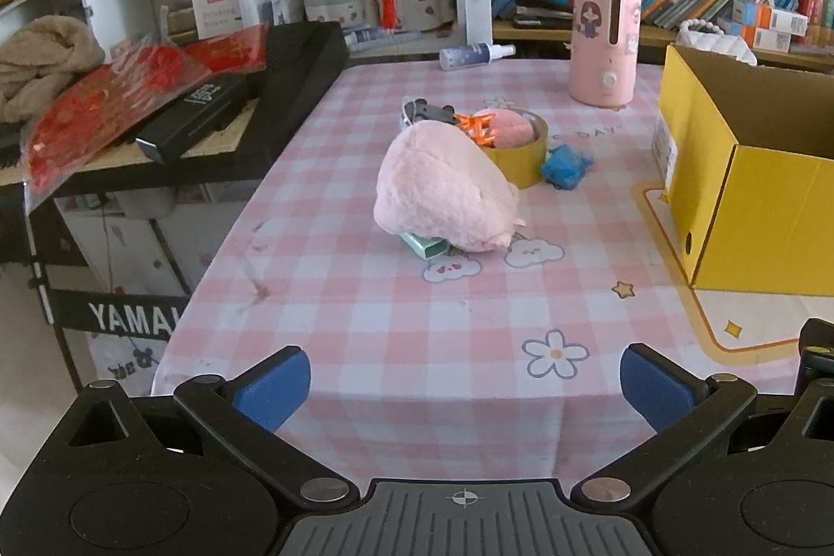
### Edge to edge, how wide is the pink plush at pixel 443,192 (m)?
0.100 m

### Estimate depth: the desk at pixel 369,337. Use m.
0.299 m

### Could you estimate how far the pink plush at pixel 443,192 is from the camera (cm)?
30.5 cm

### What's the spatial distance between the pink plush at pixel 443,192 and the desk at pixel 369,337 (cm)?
10.4 cm

